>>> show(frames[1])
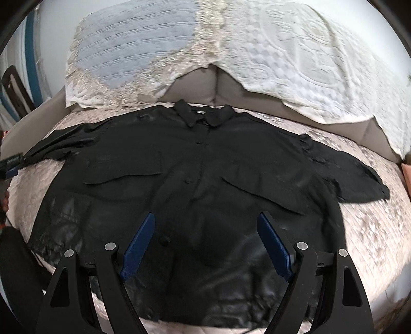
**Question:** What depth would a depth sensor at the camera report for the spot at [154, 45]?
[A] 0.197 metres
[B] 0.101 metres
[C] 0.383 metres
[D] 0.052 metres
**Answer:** C

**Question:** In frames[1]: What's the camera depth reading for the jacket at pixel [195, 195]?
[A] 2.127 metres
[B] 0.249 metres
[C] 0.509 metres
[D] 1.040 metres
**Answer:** B

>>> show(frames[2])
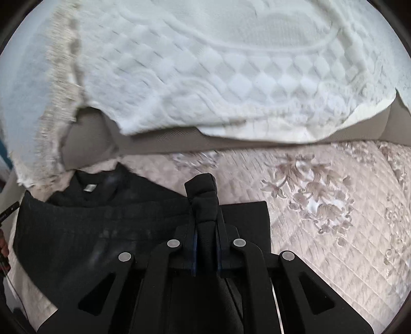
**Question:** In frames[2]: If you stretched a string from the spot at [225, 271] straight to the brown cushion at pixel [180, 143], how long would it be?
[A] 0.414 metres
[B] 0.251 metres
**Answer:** B

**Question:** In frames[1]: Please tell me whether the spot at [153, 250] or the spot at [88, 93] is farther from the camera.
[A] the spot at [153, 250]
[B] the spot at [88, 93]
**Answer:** B

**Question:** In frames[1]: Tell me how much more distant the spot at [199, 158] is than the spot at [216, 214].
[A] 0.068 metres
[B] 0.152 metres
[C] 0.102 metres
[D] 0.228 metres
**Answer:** C

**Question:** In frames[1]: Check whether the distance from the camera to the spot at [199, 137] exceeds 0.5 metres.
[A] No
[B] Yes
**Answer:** A

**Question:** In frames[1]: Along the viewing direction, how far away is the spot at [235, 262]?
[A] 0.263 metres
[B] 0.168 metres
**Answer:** B

